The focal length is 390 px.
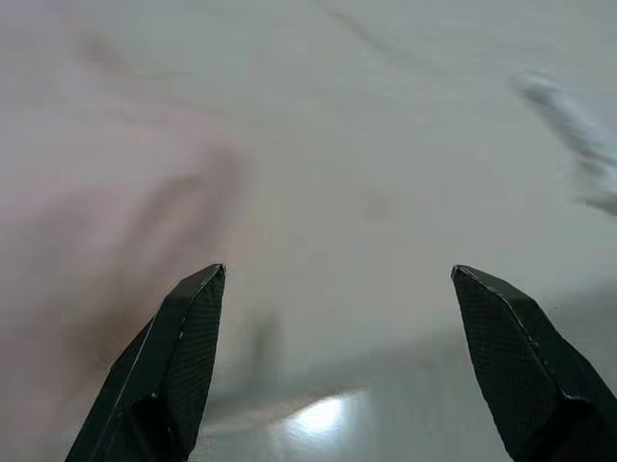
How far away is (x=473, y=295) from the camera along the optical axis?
0.101m

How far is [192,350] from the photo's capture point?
8.0 centimetres

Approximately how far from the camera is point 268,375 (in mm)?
288

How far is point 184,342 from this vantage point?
0.078 m

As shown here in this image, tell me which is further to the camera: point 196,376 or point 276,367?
point 276,367

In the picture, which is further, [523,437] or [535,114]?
[535,114]

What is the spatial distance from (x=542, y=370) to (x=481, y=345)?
0.99 inches

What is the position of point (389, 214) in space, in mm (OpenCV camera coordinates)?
(76, -11, 362)

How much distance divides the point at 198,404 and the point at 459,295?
0.245 feet

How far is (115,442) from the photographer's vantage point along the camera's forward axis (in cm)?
6.1

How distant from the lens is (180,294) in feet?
0.290

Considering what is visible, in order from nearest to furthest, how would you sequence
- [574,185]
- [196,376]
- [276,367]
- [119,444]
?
1. [119,444]
2. [196,376]
3. [276,367]
4. [574,185]

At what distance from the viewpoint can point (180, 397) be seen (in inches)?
2.90

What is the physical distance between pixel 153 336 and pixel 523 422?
0.073 meters

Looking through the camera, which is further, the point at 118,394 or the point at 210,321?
the point at 210,321

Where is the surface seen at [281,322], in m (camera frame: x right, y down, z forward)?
(-0.020, 0.075, 0.303)

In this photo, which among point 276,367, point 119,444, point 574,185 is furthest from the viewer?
point 574,185

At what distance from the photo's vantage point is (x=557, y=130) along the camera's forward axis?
44.5cm

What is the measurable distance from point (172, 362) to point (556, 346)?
7.1 cm

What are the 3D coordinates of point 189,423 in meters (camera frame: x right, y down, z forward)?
(-0.023, 0.039, 0.077)

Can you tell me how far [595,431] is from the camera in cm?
6.5
